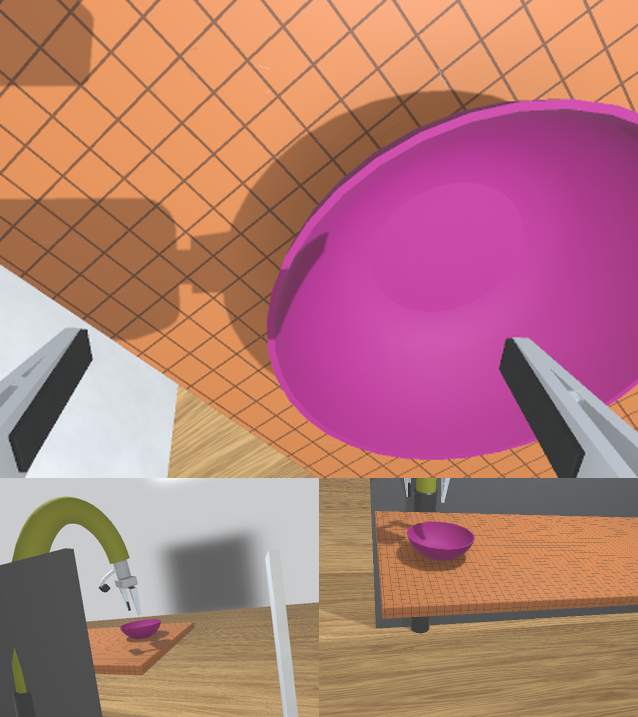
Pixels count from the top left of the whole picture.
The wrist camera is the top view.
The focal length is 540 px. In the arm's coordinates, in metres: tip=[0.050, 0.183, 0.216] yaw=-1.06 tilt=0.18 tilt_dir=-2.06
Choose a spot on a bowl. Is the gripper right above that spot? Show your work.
Bowl: pixel (475, 276)
Where the gripper would land: (269, 158)
Error right in the picture ≈ 0.100 m
Error up in the picture ≈ -0.062 m
Picture right, in the arm's axes = (cos(yaw), sin(yaw)) = (cos(-1.06), sin(-1.06)) = (0.489, -0.872)
Picture up, in the arm's axes = (-sin(yaw), cos(yaw)) = (0.872, 0.489)
Move = error right × picture right + error up × picture up = 0.100 × (0.489, -0.872) + (-0.062) × (0.872, 0.489) = (-0.005, -0.118) m
New position = tip + move = (0.050, 0.183) + (-0.005, -0.118) = (0.045, 0.065) m
Length of the move = √((-0.005)² + (-0.118)²) = 0.118 m
Lined up (within 0.02 m)? 0.118 ≥ 0.02, so no
